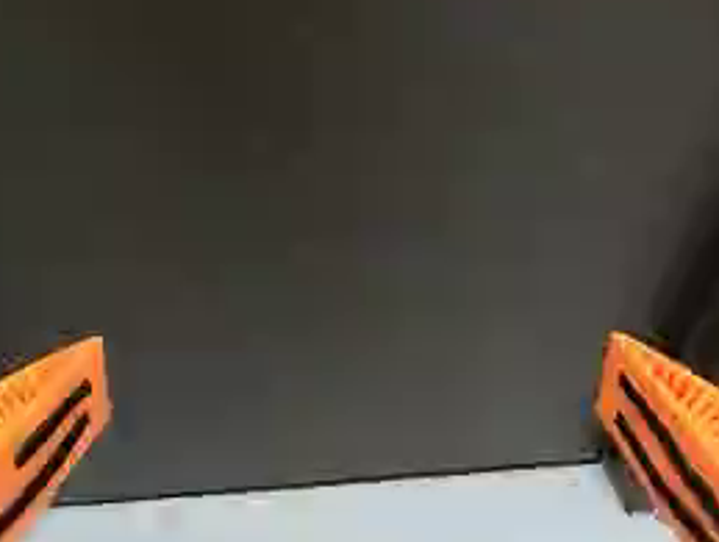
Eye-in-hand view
Question: Depth estimate for the surface at x=689, y=468, please.
Answer: 5.7 in

Question: How far from the camera would you say the surface at x=642, y=262 is?
Answer: 30.0 in

Question: The surface at x=567, y=457 — depth?
Answer: 43.1 in

Question: Report the depth value at the surface at x=517, y=501.
Answer: 43.6 in

Question: As seen in the photo, which lies farther from the camera: the surface at x=62, y=404 or the surface at x=539, y=337?
Answer: The surface at x=539, y=337

